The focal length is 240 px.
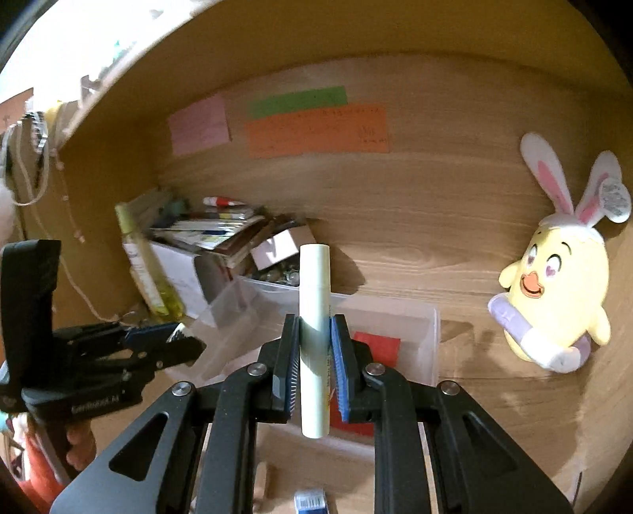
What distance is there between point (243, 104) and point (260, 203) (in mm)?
165

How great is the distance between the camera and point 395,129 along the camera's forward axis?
258 millimetres

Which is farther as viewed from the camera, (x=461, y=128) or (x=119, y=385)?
(x=461, y=128)

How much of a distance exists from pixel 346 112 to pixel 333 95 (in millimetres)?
30

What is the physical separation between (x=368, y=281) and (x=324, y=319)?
29.1cm

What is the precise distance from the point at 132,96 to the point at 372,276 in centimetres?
52.7

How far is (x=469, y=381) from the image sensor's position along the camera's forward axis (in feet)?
0.711

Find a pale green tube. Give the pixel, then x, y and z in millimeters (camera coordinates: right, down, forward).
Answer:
[315,335], at (2, 34, 112)

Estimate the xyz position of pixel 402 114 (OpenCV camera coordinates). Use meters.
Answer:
(0.111, -0.180, 0.244)

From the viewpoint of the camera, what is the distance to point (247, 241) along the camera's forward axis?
13.63 inches

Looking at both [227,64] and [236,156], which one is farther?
[236,156]

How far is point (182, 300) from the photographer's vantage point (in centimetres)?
37.2

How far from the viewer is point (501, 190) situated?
0.782ft

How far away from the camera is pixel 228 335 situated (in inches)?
11.90

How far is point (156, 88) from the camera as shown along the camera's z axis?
0.271 meters

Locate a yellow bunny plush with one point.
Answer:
(554, 305)

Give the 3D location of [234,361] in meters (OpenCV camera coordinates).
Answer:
(-0.094, 0.119, 0.269)

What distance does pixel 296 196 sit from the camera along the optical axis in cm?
36.0

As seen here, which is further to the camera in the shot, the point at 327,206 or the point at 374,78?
the point at 327,206
